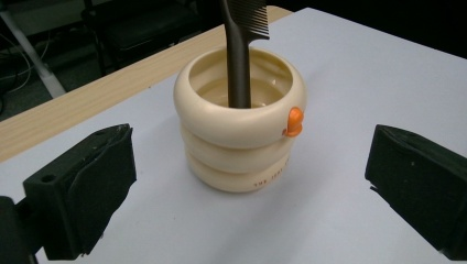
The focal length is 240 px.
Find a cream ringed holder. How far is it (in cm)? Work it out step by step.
Position in the image: (240, 132)
Edges: (180, 119), (303, 119)
Span in the image = 303 - 180 = 123 px
Real span ≈ 8.7 cm
Distance from the camera = focal length * real span / span in the image = 240 * 8.7 / 123 = 17.0 cm
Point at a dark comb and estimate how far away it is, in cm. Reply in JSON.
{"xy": [240, 42], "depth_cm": 18.4}
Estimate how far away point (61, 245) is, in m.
0.061
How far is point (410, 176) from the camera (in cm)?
7.4
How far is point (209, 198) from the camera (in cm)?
21.7
